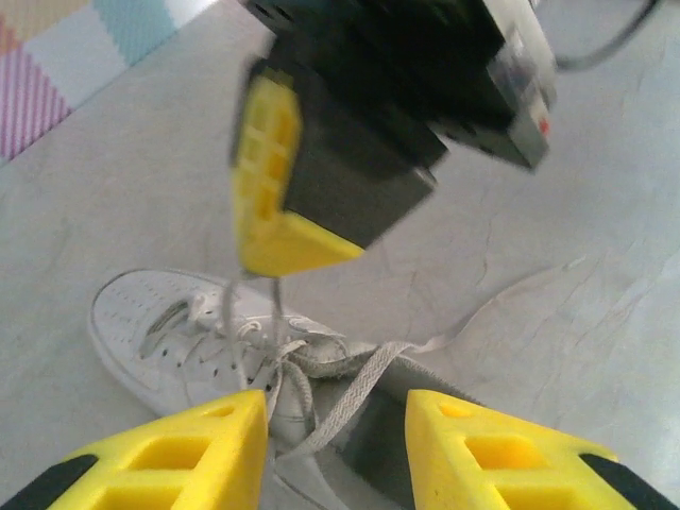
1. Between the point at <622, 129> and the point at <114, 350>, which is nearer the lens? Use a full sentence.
Measured from the camera, the closer of the point at <114, 350> and the point at <622, 129> is the point at <114, 350>.
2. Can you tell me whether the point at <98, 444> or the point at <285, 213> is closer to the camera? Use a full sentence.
The point at <98, 444> and the point at <285, 213> differ in depth, and the closer of them is the point at <98, 444>.
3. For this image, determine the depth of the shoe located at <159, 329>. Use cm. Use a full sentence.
The camera sees the shoe located at <159, 329> at a depth of 23.0 centimetres.
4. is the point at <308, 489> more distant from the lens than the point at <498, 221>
No
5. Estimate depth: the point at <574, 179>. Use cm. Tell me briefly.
The point at <574, 179> sits 35.4 centimetres from the camera.
